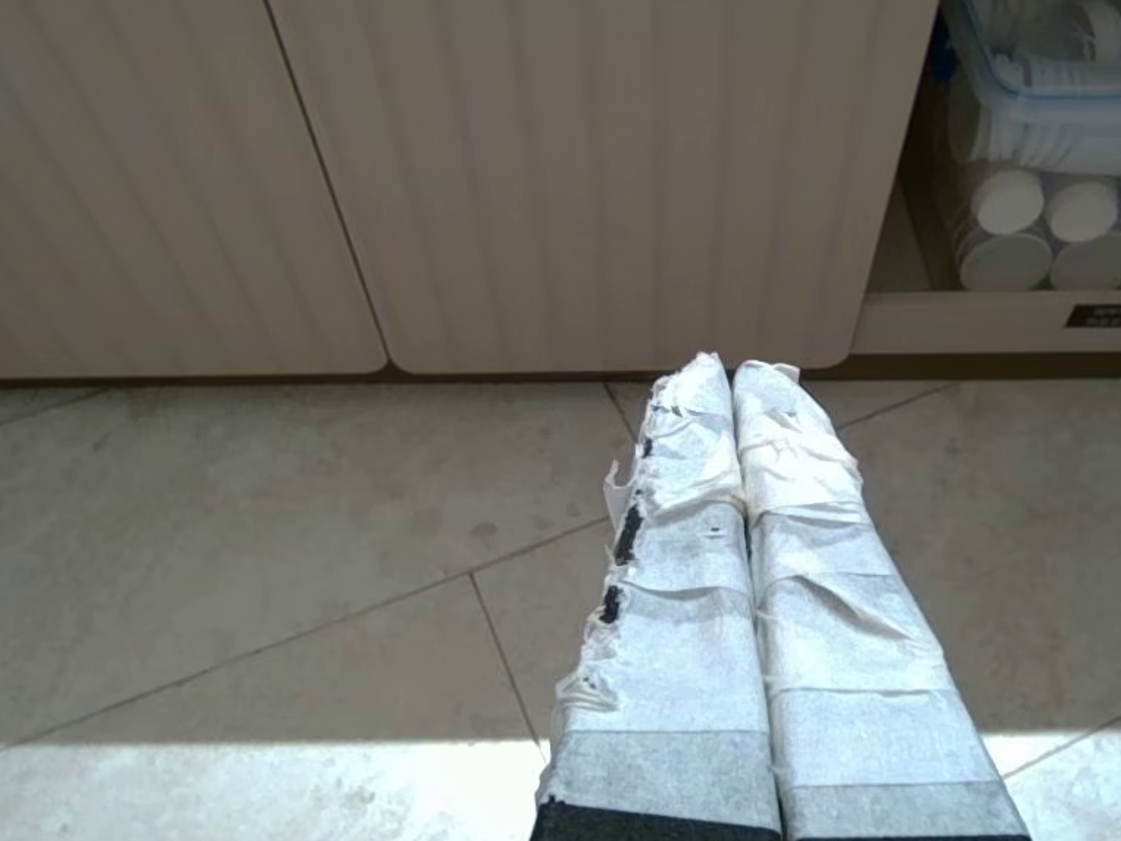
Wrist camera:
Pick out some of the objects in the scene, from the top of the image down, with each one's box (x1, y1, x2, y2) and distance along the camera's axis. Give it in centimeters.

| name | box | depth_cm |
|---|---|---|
| white paper cup | [944, 78, 989, 165] | 80.1 |
| white paper cup | [967, 163, 1045, 235] | 81.8 |
| white paper cup | [1045, 176, 1118, 243] | 82.7 |
| white paper cup | [958, 231, 1053, 293] | 87.7 |

